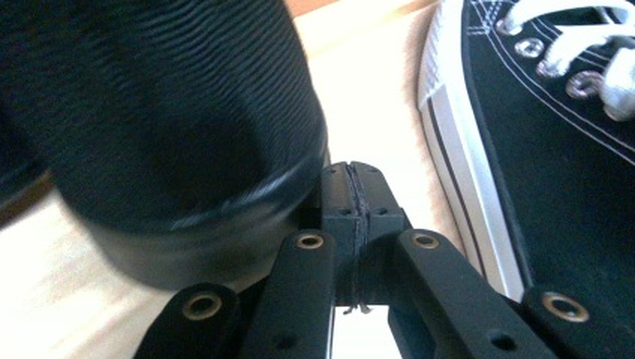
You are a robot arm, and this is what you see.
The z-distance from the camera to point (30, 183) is eleven centimetres.
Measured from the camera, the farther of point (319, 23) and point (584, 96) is point (319, 23).
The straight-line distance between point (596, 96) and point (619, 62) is one centimetre.
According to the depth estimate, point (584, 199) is ten centimetres from the camera.
